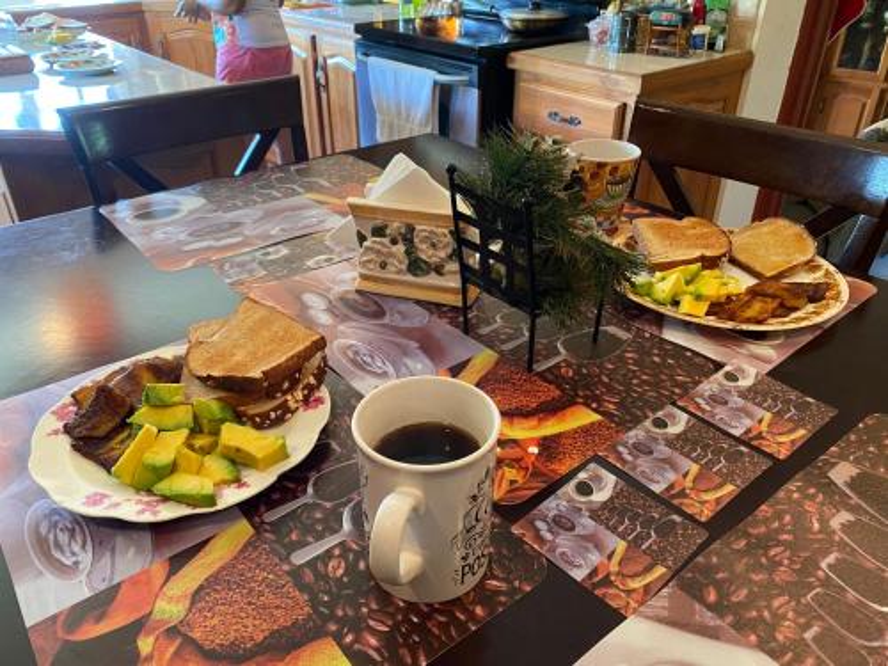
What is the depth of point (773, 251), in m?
0.956
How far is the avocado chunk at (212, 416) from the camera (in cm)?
62.5
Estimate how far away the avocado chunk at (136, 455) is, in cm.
57.9
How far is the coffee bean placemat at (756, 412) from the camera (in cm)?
69.9
